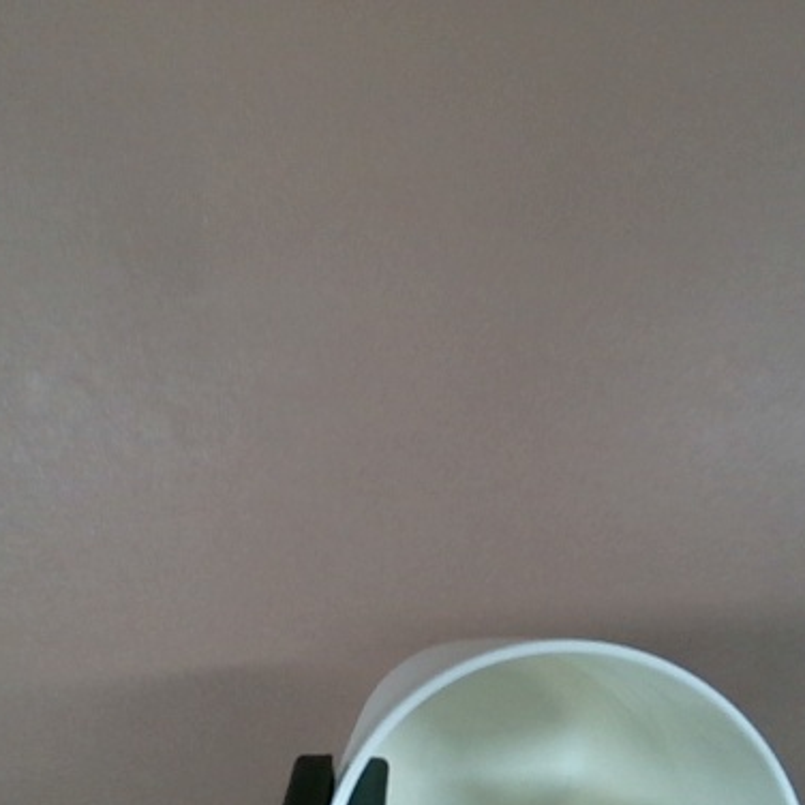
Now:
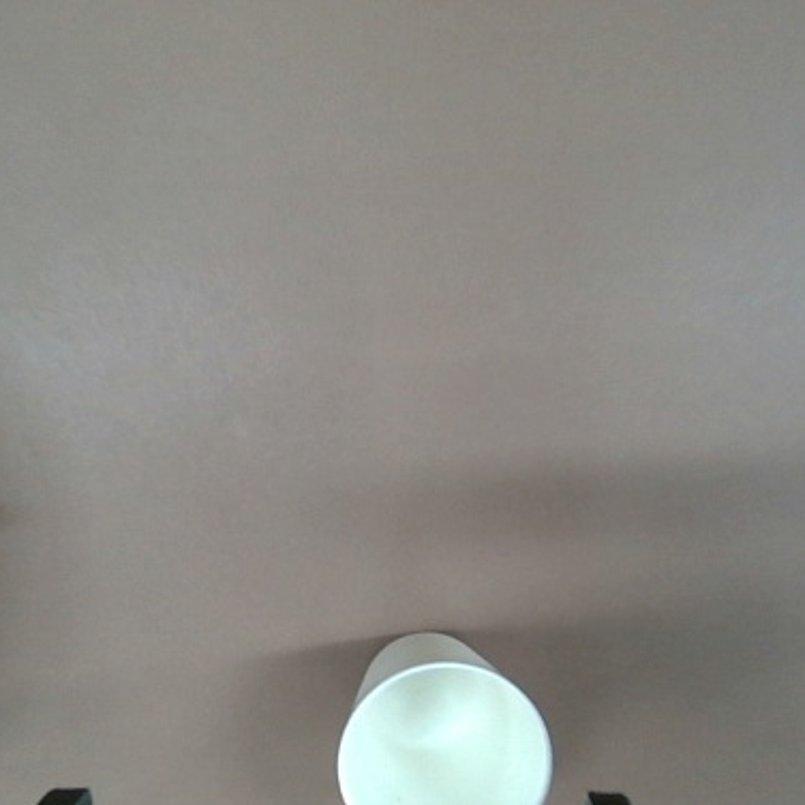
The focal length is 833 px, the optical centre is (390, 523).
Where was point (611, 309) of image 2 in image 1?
[507, 256]
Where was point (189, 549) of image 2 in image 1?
out of view
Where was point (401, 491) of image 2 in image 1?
[234, 473]
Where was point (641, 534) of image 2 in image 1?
[548, 542]
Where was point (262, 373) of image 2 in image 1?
[65, 318]
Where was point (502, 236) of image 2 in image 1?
[372, 165]
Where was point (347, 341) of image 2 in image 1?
[175, 283]
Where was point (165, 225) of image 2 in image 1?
out of view
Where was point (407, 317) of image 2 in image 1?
[251, 257]
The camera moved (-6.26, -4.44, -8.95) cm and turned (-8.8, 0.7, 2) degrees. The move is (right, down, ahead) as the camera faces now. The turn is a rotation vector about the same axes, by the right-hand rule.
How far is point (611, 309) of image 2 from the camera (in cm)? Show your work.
In image 1: (507, 256)
Lens distortion: small
With the camera's turn undone = (507, 256) rotated by (8.8, -0.7, -2) degrees = (492, 103)
Shift in y = 103 - 309 = -206 px
Pixels from centre = 103 - 523 = -420 px
Depth = (focal length * move down - pixels from centre * move ahead) / shift = (833 * (-4.44) - (-420) * (-8.95)) / (-206) = (-3698.52 - 3759) / (-206) = -7457.52 / (-206) = 36.2 cm
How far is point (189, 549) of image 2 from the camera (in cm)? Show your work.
In image 1: out of view, so can't triangulate
Depth ≈ 36.6 cm
